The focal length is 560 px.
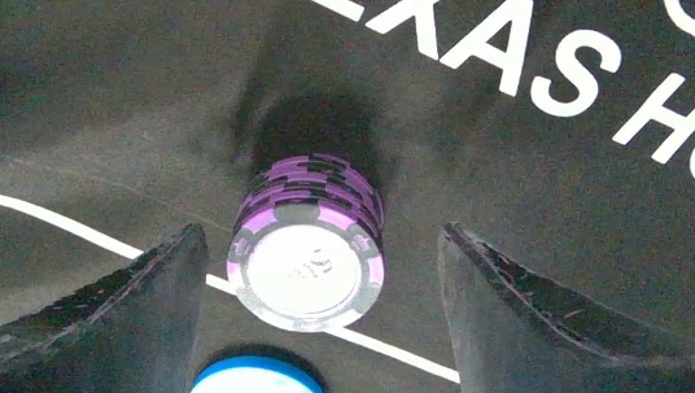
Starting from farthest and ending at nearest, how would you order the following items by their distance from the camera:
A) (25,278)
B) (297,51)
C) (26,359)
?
1. (25,278)
2. (297,51)
3. (26,359)

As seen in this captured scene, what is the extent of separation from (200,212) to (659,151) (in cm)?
12.8

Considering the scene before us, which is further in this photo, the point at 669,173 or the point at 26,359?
the point at 669,173

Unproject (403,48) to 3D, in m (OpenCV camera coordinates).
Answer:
(0.014, -0.037, 0.138)

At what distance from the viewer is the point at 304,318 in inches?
5.85

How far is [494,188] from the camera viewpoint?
15.7 cm

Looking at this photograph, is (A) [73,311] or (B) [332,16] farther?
(B) [332,16]

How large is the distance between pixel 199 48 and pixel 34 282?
10.0 centimetres

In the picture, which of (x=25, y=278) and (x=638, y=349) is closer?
(x=638, y=349)

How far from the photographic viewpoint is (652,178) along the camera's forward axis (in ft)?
0.507

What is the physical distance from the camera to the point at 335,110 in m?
0.147

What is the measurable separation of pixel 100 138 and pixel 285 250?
0.063 m

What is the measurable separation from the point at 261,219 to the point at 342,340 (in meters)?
0.070

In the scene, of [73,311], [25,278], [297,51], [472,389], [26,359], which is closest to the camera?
[26,359]

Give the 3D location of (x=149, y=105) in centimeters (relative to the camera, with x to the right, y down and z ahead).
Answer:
(-5.3, -2.5, 14.7)

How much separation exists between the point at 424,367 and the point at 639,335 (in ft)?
0.400

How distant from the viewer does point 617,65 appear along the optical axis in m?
0.139

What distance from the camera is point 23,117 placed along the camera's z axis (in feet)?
0.491

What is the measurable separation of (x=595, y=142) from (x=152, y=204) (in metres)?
0.125

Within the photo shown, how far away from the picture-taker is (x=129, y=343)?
0.297 feet

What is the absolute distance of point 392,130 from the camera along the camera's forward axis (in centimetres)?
14.9

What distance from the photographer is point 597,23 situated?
13.4 cm

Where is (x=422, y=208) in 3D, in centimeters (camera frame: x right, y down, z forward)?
(2.1, 0.3, 16.1)
